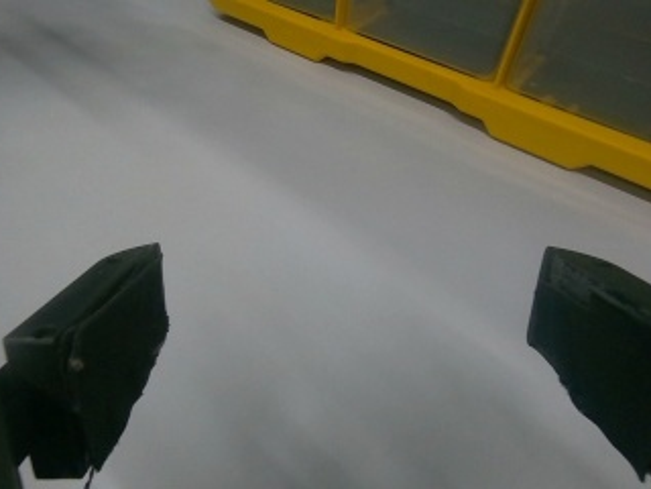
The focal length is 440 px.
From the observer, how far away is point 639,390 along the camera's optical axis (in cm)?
7.1

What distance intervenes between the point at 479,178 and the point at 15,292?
23.5 centimetres

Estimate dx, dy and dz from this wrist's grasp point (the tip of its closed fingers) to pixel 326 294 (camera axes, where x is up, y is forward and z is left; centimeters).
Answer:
(-1.5, 7.8, 0.3)

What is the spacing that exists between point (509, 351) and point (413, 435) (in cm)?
5.4

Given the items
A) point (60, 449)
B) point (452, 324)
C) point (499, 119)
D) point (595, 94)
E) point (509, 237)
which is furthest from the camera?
point (499, 119)

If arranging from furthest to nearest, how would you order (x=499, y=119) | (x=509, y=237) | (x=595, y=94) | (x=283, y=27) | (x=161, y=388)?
1. (x=283, y=27)
2. (x=499, y=119)
3. (x=595, y=94)
4. (x=509, y=237)
5. (x=161, y=388)

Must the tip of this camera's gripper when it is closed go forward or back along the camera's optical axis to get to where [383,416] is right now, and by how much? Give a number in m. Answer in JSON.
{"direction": "forward", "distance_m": 0.044}

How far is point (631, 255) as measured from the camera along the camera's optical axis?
216 millimetres

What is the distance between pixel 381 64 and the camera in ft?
0.987

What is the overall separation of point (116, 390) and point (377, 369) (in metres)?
0.113

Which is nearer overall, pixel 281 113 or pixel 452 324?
pixel 452 324

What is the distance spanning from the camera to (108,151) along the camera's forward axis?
9.77 inches

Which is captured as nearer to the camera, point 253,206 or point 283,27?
point 253,206

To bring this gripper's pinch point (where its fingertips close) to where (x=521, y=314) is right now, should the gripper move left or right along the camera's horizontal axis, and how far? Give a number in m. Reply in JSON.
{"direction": "right", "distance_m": 0.079}

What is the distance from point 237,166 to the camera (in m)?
0.246

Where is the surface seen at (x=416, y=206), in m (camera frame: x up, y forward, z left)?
(0.019, 0.231, -0.046)

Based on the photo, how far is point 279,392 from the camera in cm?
16.0

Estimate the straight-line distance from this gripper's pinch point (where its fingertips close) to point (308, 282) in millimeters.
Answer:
83

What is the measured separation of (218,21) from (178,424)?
1.128 ft

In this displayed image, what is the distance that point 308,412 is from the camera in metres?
0.156

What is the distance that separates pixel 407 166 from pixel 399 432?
5.90 inches

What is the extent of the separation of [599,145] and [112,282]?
253 millimetres

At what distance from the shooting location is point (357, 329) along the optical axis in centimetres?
18.0

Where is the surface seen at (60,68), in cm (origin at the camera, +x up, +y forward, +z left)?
(12.9, 31.1, 19.4)

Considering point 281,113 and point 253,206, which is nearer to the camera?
point 253,206

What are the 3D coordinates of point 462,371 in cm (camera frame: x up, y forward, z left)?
(-4.8, 17.0, -5.2)

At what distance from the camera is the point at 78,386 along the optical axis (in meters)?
0.061
